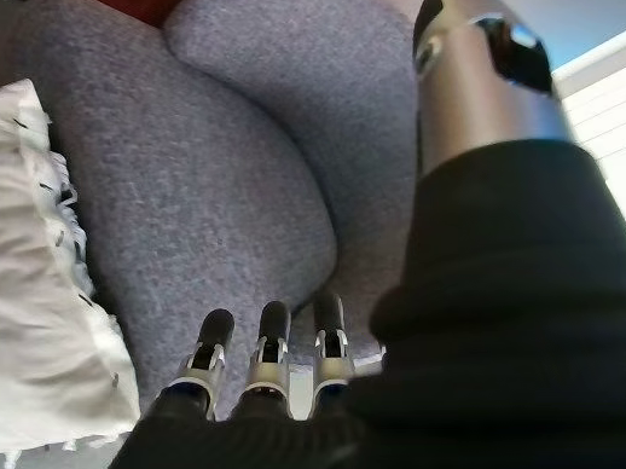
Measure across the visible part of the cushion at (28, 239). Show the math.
Physical span ~ 38.4 cm
Edges: (28, 80), (28, 449)
Span in pixels = 449 - 80 = 369 px
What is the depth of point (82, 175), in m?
0.446
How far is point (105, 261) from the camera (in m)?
0.432
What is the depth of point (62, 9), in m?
0.481
